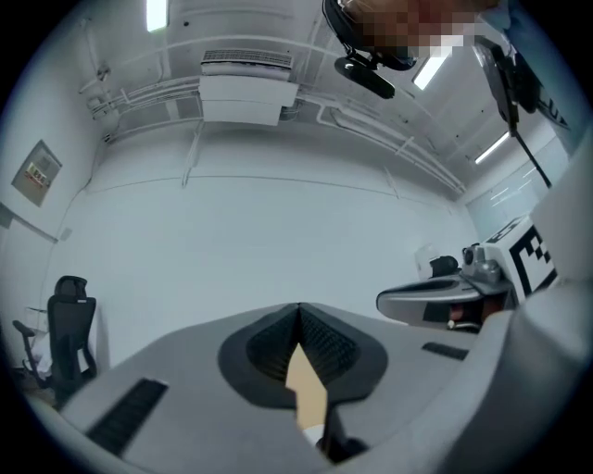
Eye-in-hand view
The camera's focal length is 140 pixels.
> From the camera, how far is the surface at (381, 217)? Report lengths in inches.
53.9 inches
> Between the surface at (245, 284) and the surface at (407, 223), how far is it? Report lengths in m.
1.891 meters
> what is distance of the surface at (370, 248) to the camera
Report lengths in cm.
117.0 centimeters
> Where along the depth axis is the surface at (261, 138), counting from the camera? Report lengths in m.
1.359 meters
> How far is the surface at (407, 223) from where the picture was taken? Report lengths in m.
1.493 meters
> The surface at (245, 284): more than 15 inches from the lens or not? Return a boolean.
true
